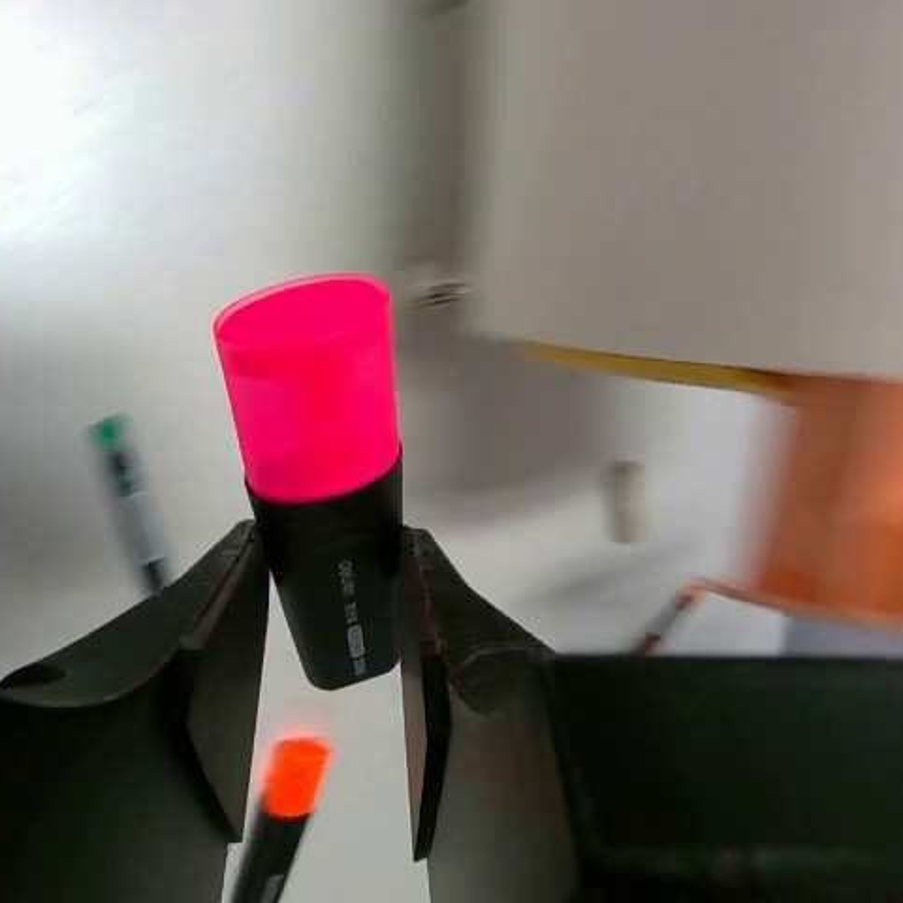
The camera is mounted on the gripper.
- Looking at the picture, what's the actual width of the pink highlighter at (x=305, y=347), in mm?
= 27
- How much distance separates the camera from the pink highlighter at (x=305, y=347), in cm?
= 11.0
